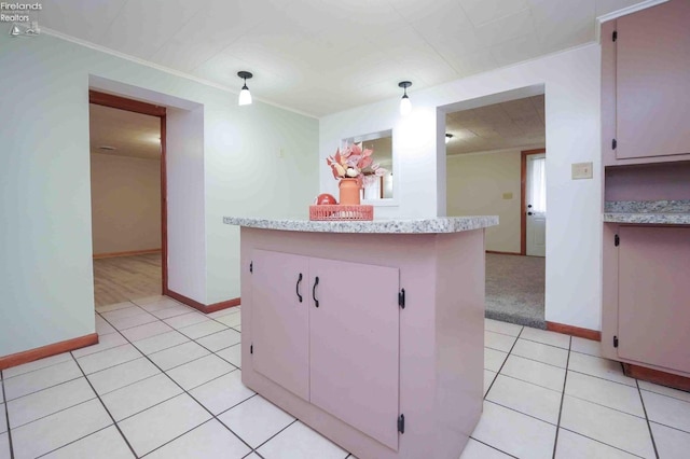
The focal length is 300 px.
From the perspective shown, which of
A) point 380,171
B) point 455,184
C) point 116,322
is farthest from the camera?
point 455,184

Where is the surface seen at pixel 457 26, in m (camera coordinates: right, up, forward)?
(0.81, 1.46, 2.17)

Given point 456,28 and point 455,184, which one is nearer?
point 456,28

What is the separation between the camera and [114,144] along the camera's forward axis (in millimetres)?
6160

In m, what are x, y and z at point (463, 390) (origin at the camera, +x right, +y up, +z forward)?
(0.49, -0.67, 1.25)

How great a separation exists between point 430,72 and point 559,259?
2.04 meters

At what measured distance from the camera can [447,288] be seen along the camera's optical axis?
1094mm

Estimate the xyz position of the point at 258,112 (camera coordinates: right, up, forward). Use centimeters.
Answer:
(-102, 137, 354)

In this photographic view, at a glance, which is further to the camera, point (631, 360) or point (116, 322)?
point (116, 322)

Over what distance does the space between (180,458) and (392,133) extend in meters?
3.35

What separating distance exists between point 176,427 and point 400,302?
127 centimetres

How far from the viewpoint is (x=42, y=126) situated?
2172 mm

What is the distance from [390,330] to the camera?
3.59ft

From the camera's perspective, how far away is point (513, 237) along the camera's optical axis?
6793 millimetres

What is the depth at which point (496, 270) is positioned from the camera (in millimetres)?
4930

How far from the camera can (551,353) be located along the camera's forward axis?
217 centimetres

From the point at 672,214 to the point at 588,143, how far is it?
105cm

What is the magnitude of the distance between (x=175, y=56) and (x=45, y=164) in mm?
1295

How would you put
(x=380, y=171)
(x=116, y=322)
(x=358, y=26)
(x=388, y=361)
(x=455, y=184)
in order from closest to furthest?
(x=388, y=361) → (x=380, y=171) → (x=358, y=26) → (x=116, y=322) → (x=455, y=184)

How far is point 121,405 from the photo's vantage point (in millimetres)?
1598

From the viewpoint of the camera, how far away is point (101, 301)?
352 centimetres

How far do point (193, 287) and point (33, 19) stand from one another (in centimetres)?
245

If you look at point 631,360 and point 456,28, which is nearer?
point 631,360
